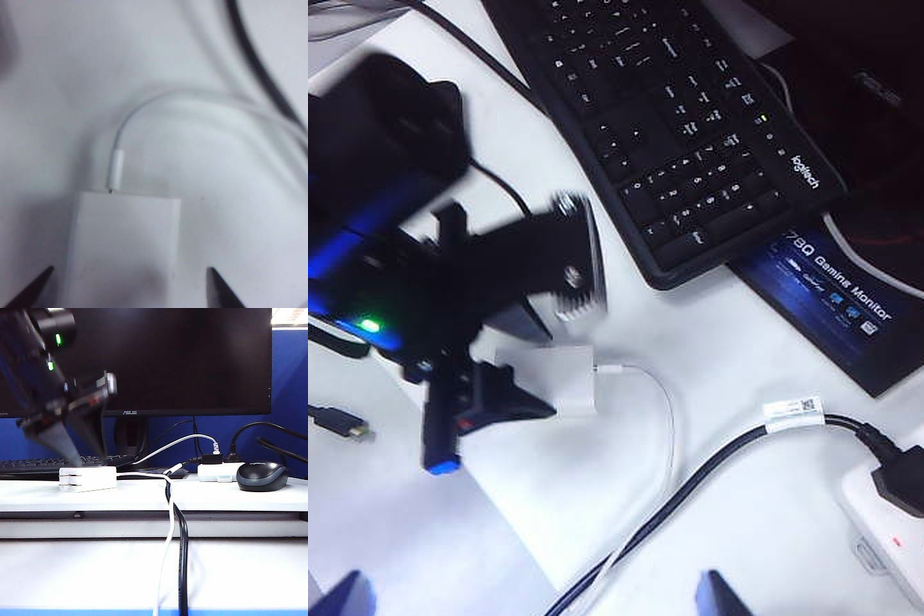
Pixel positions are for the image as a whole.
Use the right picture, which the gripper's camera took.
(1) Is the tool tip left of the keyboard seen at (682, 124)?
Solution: yep
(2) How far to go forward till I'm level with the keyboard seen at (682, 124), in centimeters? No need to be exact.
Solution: 42 centimeters
